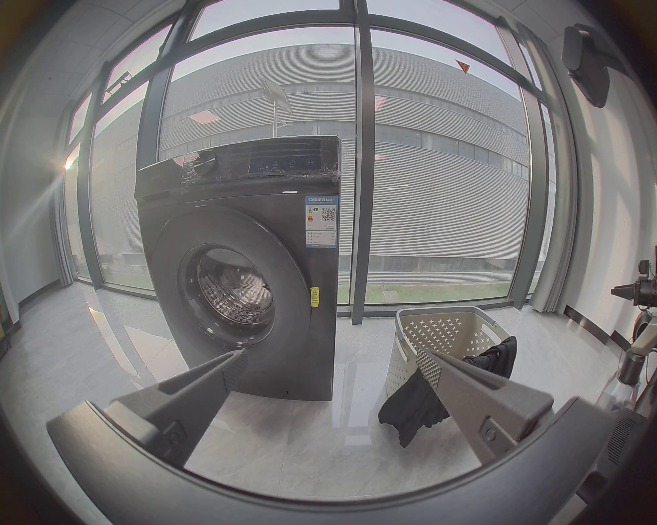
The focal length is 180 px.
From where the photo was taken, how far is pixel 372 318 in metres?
1.116

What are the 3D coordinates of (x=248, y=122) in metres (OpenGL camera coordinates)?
(-0.468, 0.831, -0.826)

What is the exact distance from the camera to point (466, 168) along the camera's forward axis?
34.96 inches

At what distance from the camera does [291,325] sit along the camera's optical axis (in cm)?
42.3

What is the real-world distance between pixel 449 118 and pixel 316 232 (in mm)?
1221

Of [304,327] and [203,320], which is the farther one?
[203,320]

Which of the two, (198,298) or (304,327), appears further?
(198,298)

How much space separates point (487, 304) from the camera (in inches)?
43.68

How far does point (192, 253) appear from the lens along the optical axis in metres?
0.395

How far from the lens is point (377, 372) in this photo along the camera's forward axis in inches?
27.93

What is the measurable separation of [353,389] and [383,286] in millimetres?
682

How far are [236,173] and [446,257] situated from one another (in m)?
1.265

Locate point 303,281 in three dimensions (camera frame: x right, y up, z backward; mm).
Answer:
(-51, -39, -370)

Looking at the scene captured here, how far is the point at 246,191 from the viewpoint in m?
0.340

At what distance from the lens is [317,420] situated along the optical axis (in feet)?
1.639

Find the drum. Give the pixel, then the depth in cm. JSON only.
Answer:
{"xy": [233, 294], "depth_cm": 50.2}

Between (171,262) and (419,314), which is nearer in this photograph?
(171,262)

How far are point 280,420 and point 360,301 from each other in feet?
2.335
